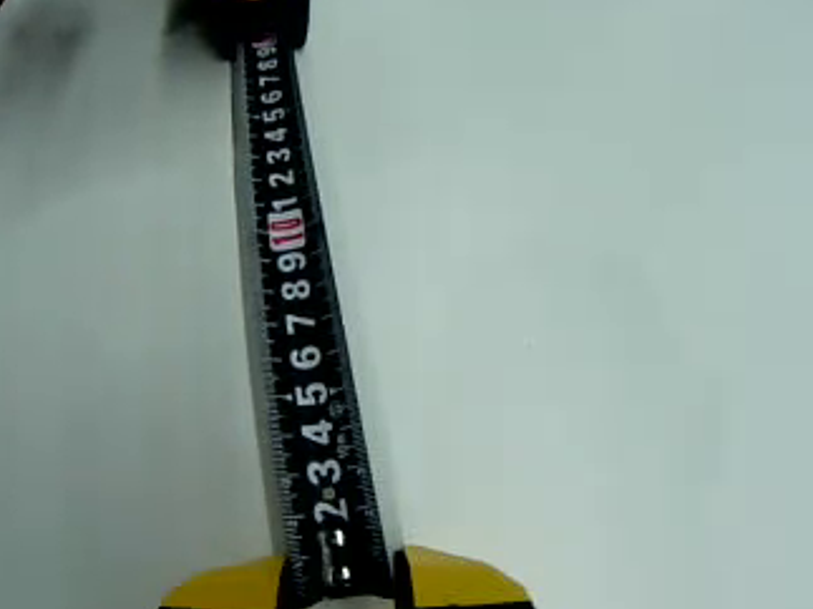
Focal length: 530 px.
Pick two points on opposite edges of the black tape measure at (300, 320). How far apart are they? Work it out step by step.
Actual span: about 2.3 cm
Edges: (257, 328), (339, 313)
Apparent span = sqrt((339 - 257)^2 + (328 - 313)^2) = 83 px
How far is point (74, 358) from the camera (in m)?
0.154
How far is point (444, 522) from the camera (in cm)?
13.5
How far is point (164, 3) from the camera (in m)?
0.233
